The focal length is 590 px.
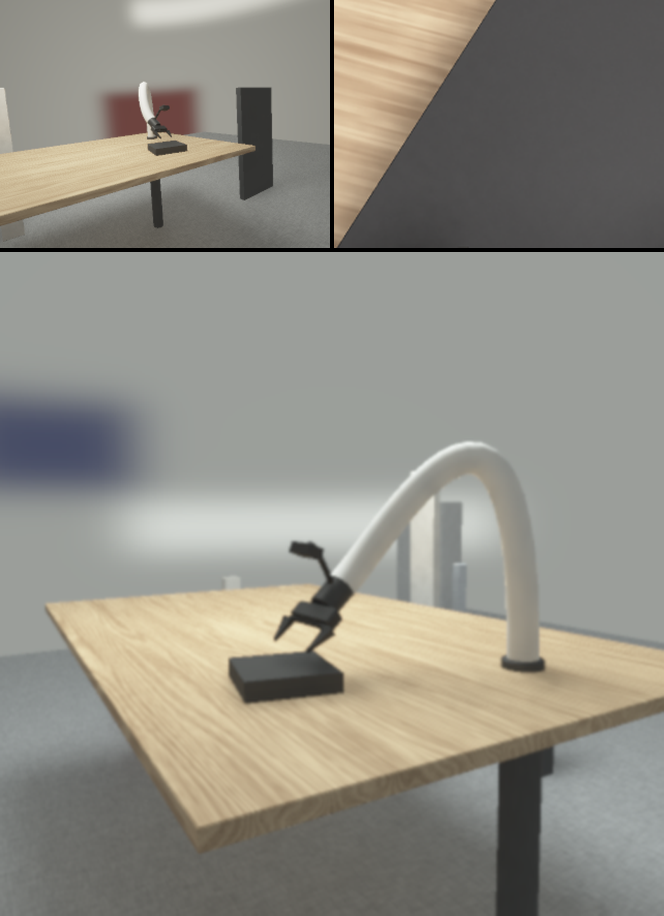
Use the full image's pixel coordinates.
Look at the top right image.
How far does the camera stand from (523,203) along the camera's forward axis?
20.5cm

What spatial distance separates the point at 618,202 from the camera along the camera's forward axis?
0.202m

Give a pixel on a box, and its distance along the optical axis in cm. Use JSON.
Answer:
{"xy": [633, 217], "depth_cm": 20.0}

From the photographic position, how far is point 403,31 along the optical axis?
0.274 meters

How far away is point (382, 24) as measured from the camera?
27.6cm

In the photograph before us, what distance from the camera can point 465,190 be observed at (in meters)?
0.208

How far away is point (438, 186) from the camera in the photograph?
0.685 feet

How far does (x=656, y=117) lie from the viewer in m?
0.211
